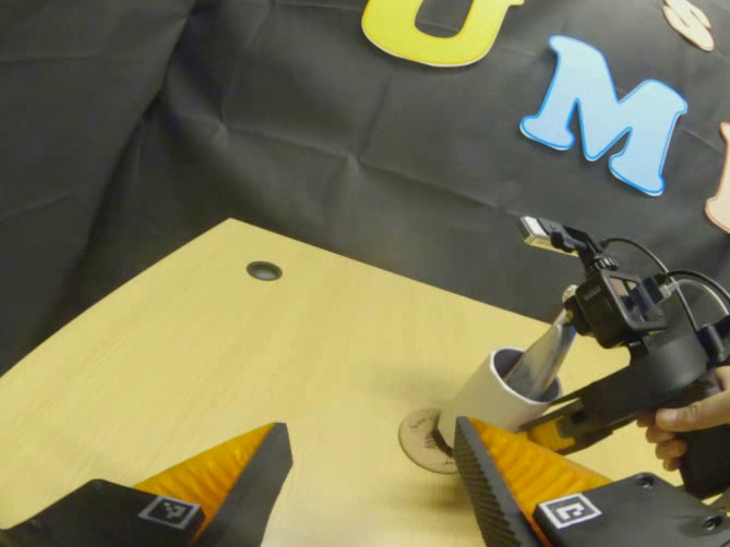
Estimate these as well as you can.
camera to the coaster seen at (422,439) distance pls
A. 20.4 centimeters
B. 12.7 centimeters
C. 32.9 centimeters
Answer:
C.
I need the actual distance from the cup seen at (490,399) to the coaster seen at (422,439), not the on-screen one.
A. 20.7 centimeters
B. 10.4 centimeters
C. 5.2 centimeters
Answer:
B.
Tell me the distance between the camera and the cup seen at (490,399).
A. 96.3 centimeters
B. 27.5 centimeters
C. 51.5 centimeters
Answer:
B.
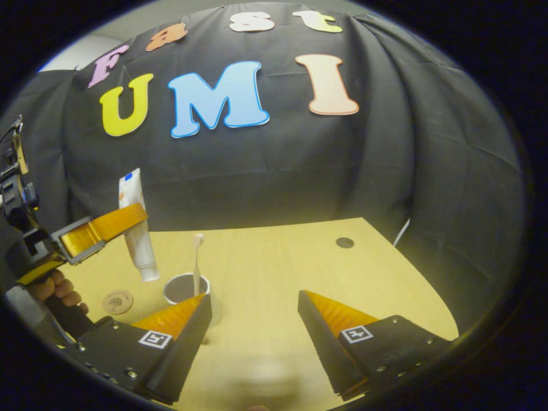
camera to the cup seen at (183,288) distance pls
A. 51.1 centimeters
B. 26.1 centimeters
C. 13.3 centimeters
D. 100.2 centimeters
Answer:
B.
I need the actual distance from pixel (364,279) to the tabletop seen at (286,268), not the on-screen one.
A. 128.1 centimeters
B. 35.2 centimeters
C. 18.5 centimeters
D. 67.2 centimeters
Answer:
C.
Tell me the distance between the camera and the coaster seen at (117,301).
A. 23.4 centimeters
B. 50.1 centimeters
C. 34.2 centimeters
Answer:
A.
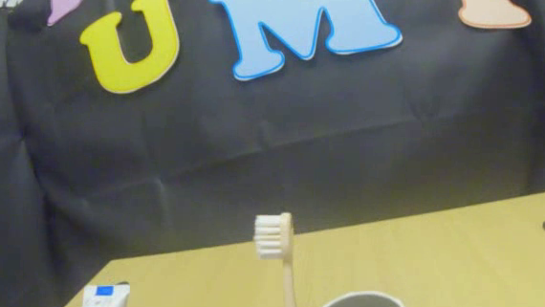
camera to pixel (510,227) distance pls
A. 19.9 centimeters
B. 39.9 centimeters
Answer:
B.
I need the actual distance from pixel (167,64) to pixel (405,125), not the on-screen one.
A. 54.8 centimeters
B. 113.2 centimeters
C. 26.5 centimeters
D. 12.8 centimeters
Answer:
A.
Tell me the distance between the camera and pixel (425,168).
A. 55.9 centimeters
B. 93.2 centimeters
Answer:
A.
